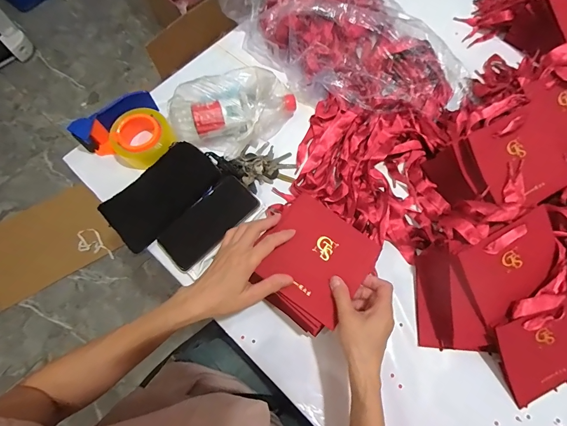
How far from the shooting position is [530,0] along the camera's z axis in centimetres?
60.2

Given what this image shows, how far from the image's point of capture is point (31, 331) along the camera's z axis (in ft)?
4.308

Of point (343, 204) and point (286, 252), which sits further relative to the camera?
point (343, 204)

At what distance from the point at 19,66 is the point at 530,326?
2.334m

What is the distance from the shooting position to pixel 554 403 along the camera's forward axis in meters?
0.451

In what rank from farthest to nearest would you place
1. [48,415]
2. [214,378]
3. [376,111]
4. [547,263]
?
[376,111] > [214,378] > [547,263] > [48,415]

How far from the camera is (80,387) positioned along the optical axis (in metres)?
0.378

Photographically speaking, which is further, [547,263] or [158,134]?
[158,134]

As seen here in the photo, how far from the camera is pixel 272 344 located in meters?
0.501

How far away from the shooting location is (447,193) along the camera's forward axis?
21.23 inches

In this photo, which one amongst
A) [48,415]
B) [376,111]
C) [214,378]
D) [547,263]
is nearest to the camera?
[48,415]

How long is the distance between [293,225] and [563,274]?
0.377 metres

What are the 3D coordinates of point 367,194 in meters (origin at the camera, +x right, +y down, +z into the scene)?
(0.146, -0.032, 0.554)

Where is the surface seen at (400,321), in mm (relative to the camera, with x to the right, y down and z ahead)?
(183, 169, 501)

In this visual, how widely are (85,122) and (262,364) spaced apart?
502 millimetres

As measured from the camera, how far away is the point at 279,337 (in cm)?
50.4

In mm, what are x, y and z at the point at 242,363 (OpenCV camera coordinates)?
(-71, 264, 573)

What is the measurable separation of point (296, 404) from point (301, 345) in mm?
80

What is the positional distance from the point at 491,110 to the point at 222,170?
0.436 metres

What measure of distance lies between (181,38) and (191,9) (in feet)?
0.375

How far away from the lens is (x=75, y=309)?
4.377 feet

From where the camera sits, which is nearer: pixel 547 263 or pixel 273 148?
pixel 547 263

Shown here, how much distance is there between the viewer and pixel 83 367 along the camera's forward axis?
381 mm
